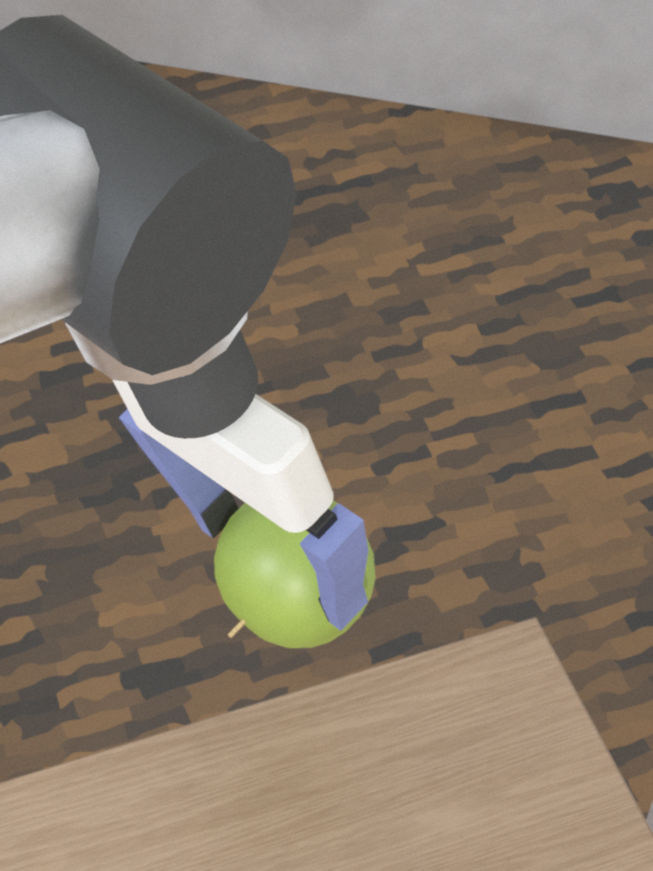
(1) Given the surface at 191,41 and the surface at 185,493, return the one farther from the camera.
Solution: the surface at 191,41
(2) In this picture, how far from the camera is the surface at 260,128?
Solution: around 2.68 metres
(3) Distance of the surface at 82,159 relative to the surface at 260,128?
Solution: around 2.08 metres
(4) Range to the surface at 269,286?
Solution: around 2.47 metres
(5) How much distance separates the camera from the surface at 82,159?
Solution: around 0.63 metres
